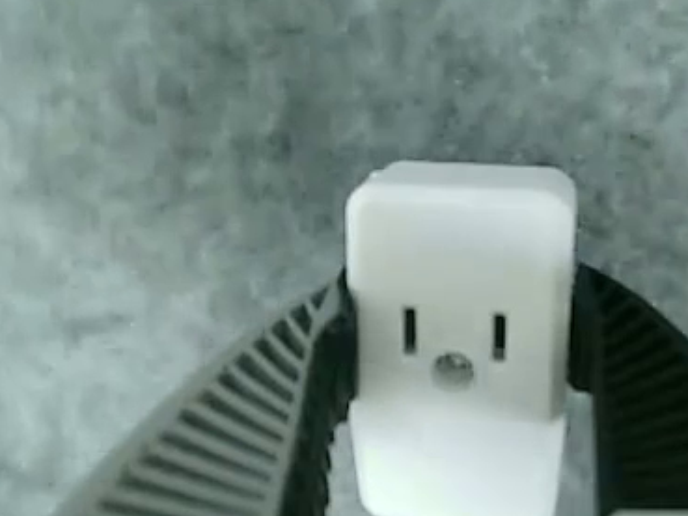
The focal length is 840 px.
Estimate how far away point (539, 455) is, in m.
0.118
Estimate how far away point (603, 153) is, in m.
0.133
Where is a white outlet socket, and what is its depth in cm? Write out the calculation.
Position in the image: (459, 248)
Endpoints: (358, 361), (568, 370)
Size in the image = sqrt((568 - 358)**2 + (370 - 361)**2) = 210 px
True size ~ 3.0 cm
Distance = focal length * true size / size in the image = 840 * 3.0 / 210 = 12.0 cm
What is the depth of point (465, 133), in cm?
13.6
